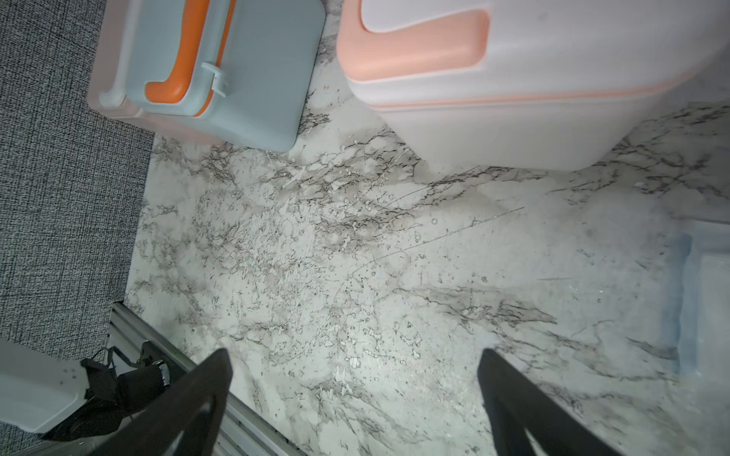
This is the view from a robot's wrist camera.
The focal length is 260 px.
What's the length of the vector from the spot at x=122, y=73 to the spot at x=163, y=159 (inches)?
12.1 in
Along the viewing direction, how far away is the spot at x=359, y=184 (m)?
0.308 m
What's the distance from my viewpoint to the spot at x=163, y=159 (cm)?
59.6 cm
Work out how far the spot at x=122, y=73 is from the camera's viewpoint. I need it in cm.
33.0 cm
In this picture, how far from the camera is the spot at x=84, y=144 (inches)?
23.1 in
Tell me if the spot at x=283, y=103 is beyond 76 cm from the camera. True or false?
false
